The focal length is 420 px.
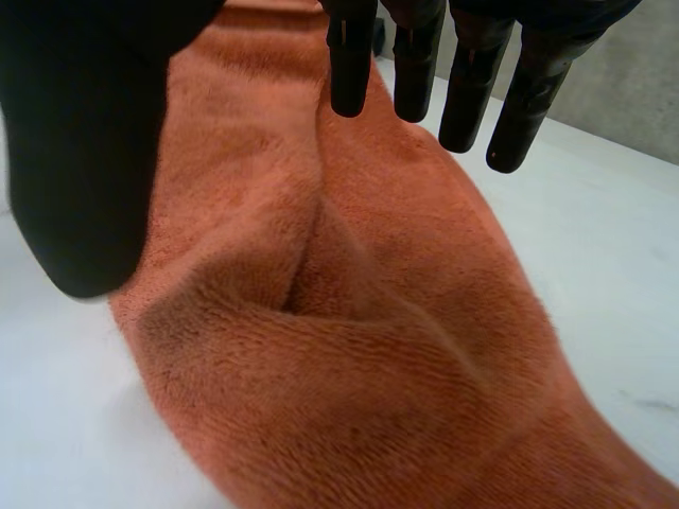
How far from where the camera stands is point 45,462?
0.138 meters

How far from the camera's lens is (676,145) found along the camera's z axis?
54.5 cm

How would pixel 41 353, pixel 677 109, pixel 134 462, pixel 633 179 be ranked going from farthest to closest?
pixel 677 109
pixel 633 179
pixel 41 353
pixel 134 462

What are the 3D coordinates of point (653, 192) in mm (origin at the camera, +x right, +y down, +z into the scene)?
(323, -60, 421)

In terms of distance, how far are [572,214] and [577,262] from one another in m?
0.078

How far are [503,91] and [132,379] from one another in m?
0.692

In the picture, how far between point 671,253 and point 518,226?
120mm

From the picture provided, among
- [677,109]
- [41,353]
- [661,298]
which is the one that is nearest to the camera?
[41,353]

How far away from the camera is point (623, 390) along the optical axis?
18.3 centimetres

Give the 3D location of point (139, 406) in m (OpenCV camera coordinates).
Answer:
(-0.074, 0.059, 0.156)

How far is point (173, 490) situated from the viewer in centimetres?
13.5

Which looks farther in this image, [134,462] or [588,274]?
[588,274]

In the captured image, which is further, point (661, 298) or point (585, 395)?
point (661, 298)

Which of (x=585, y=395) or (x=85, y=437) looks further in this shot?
(x=585, y=395)

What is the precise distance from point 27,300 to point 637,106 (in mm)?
700

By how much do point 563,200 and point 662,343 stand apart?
0.539ft

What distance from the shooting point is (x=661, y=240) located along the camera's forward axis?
32.3 centimetres

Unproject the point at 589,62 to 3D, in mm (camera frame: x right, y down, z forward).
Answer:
(358, -267, 584)

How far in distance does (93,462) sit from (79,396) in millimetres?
30

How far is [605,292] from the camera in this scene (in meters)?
0.246

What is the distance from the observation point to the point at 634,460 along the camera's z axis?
14.8cm

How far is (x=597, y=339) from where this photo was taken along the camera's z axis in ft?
0.684

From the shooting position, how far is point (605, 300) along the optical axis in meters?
0.239
